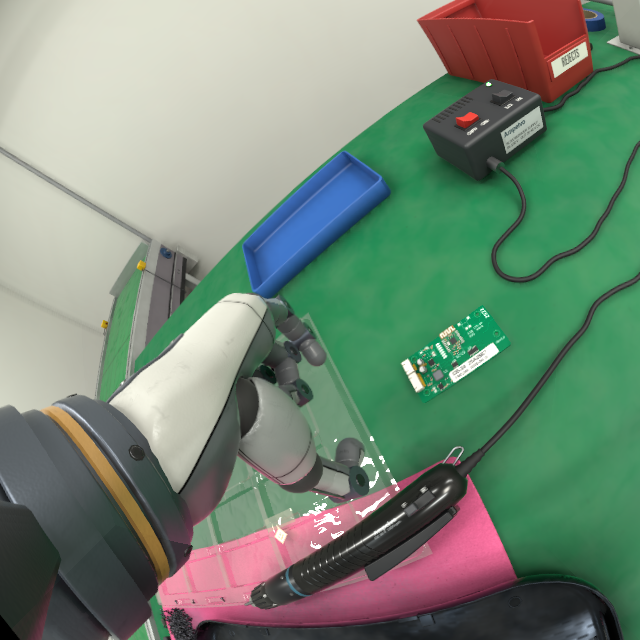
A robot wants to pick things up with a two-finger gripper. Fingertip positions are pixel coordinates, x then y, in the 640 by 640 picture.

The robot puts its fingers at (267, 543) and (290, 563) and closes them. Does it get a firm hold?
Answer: No

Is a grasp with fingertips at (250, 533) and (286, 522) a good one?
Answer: No

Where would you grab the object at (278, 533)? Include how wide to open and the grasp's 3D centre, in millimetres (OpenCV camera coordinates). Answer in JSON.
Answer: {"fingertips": [[274, 524], [298, 543]], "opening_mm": 37, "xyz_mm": [-35, 222, 260]}

